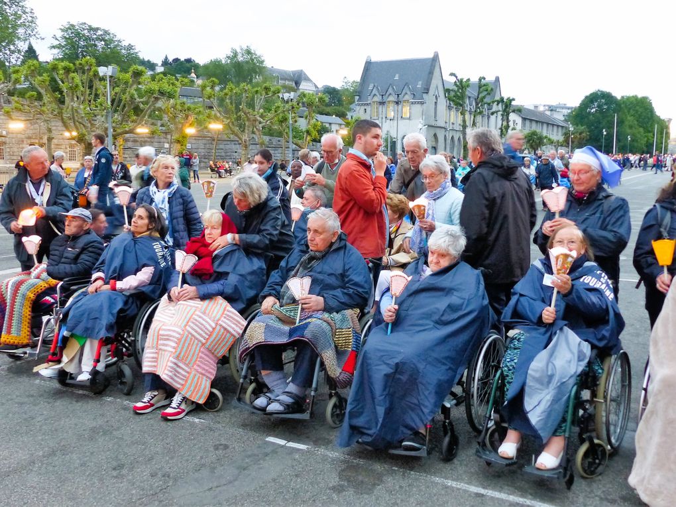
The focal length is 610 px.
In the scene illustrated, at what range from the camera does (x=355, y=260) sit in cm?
470

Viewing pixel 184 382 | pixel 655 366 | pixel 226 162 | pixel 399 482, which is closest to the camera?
pixel 655 366

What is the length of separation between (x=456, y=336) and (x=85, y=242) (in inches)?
142

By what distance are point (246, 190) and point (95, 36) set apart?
7619 centimetres

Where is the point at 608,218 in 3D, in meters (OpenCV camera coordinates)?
(1.90, -0.25, 4.31)

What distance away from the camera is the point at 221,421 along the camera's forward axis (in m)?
4.40

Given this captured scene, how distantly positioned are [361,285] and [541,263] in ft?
4.40

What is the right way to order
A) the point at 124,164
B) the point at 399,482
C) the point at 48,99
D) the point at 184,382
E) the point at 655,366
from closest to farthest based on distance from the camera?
the point at 655,366
the point at 399,482
the point at 184,382
the point at 124,164
the point at 48,99

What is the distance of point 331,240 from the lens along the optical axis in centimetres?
473

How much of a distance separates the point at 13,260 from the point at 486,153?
909cm

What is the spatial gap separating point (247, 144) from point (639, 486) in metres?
51.2

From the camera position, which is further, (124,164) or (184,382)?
(124,164)

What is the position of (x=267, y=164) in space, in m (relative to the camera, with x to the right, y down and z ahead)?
(-0.84, -1.07, 7.30)

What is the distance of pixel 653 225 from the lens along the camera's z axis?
172 inches

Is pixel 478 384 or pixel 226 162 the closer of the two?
pixel 478 384

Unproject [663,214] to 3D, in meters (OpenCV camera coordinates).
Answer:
(2.31, -0.28, 4.36)

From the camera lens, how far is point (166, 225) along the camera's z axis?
5621 mm

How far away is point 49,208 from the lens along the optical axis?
6.57 metres

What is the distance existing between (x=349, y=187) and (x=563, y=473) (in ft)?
8.88

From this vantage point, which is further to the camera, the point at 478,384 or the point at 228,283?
the point at 228,283

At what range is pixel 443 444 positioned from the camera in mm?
3713

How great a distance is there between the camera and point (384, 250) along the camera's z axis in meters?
5.36

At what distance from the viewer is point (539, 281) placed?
3.89 m
